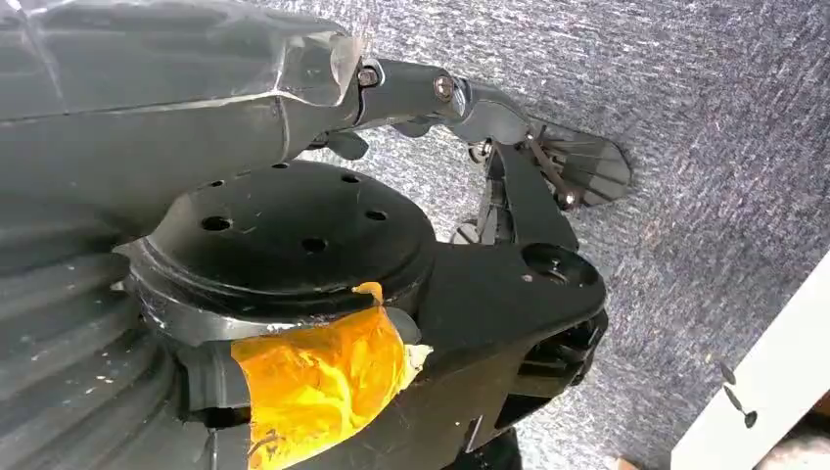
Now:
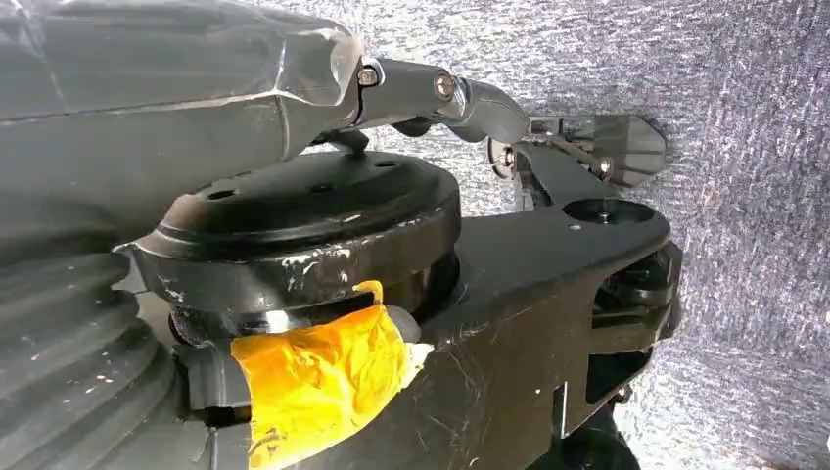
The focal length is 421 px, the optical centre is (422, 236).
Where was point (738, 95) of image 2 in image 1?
[704, 152]
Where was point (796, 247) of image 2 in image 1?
[704, 296]
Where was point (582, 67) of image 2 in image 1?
[580, 79]
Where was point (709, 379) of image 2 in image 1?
[600, 383]
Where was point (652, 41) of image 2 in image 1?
[649, 77]
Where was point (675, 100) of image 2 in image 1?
[651, 139]
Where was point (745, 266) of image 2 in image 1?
[659, 301]
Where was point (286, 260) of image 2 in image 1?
[272, 328]
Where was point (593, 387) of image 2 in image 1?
[504, 416]
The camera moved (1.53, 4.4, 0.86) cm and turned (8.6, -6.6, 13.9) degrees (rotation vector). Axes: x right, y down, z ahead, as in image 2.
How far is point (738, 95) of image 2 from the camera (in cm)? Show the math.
In image 1: (704, 152)
Lens distortion: small
With the camera's turn undone = (704, 152) rotated by (-8.6, 6.6, -13.9) degrees = (746, 137)
Disparity in y = 137 − 95 = 42 px
Pixels from centre = 137 − 236 = -99 px
Depth = (focal length × move down − pixels from centre × move ahead) ÷ disparity = (421 × 4.4 − (-99) × 0.86) ÷ 42 = (1852.4 − (-85.14)) ÷ 42 = 1937.54 ÷ 42 = 46.1 cm
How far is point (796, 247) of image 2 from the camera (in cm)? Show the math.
In image 1: (704, 296)
Lens distortion: small
With the camera's turn undone = (704, 296) rotated by (-8.6, 6.6, -13.9) degrees = (803, 285)
Disparity in y = 285 − 247 = 38 px
Pixels from centre = 285 − 236 = 49 px
Depth = (focal length × move down − pixels from centre × move ahead) ÷ disparity = (421 × 4.4 − 49 × 0.86) ÷ 38 = (1852.4 − 42.14) ÷ 38 = 1810.26 ÷ 38 = 47.6 cm
